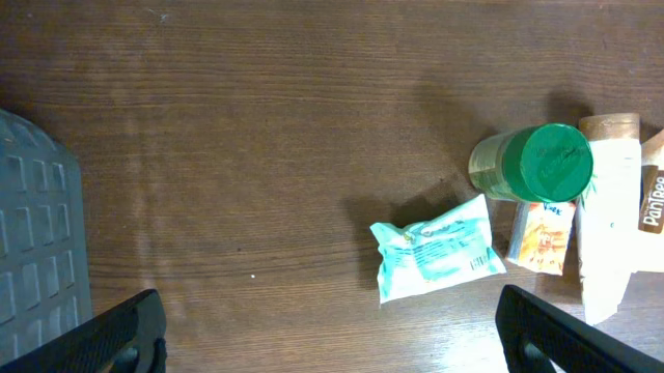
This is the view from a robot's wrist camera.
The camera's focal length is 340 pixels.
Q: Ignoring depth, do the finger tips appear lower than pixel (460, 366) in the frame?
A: No.
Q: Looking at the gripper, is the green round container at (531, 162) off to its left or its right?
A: I'd say right.
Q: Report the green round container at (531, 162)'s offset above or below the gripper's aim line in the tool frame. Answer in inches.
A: The gripper should go 1.1 inches down.
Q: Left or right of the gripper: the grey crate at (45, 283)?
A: That's left.
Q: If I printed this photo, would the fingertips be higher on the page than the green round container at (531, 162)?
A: No.
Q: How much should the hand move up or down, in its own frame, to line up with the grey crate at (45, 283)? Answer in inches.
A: Shift 3.5 inches down.
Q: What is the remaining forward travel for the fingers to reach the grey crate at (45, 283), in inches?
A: Approximately 4.2 inches.
